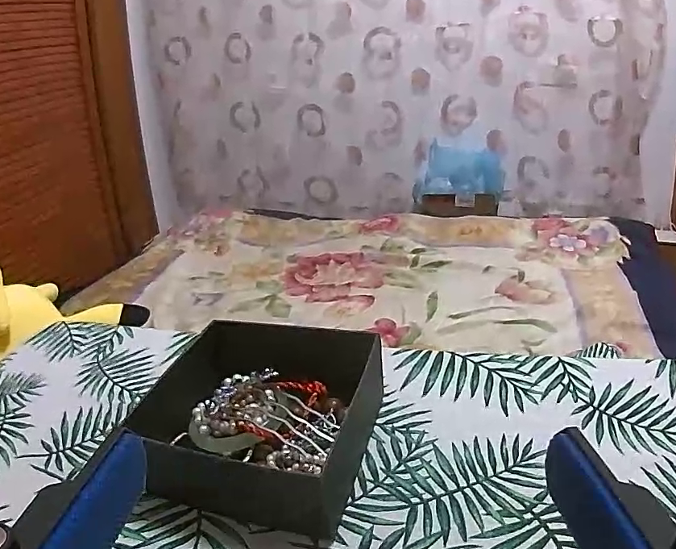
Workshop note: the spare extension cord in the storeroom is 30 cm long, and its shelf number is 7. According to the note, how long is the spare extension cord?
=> The spare extension cord is 30 cm long.
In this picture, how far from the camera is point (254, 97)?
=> 7 ft
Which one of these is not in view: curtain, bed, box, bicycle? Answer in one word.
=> Bicycle
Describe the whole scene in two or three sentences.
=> An open black box holding a tangle of beaded jewelry sits on a white surface patterned with green palm leaves, with blue-and-black gripper fingers at either side. Behind it is a bed with a floral cover, and part of a yellow plush toy shows on the left. A pale curtain with a pattern of rings and dots hangs at the back, and there is reddish-brown slatted woodwork on the left.
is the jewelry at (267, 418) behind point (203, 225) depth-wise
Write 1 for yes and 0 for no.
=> 0
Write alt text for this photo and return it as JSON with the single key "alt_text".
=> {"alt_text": "An open black box of beaded jewelry on a leaf-print cloth, with a floral-covered bed and a patterned curtain behind it."}
